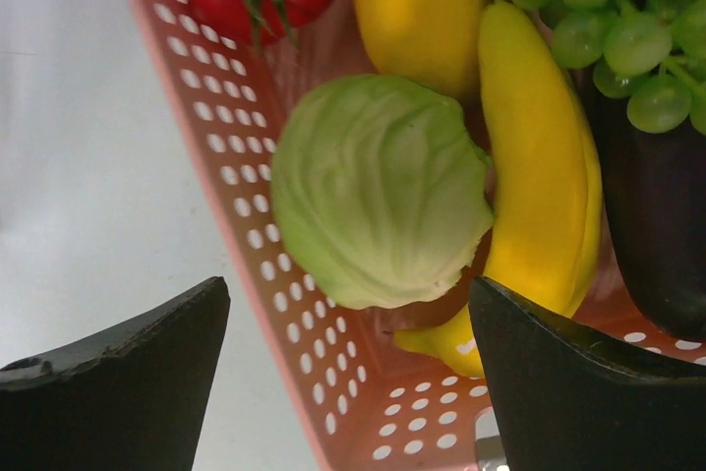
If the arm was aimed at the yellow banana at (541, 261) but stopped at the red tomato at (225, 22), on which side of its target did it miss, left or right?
left
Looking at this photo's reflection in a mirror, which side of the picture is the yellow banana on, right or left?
left
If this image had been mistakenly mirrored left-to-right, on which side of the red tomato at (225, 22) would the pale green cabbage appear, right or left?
left
